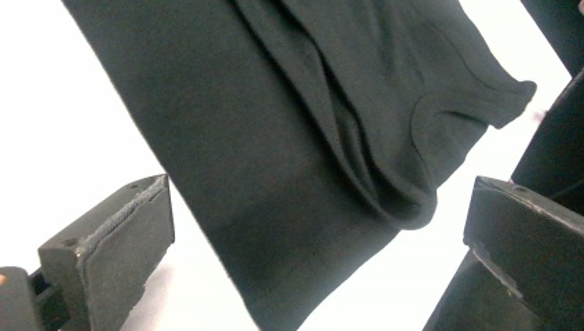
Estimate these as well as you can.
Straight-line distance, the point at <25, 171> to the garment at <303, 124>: 11.6 cm.
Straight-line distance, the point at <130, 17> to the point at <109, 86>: 3.7 cm.
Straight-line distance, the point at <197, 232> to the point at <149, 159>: 3.5 cm.
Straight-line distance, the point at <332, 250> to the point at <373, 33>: 17.1 cm.
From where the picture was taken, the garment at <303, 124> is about 16.1 cm away.
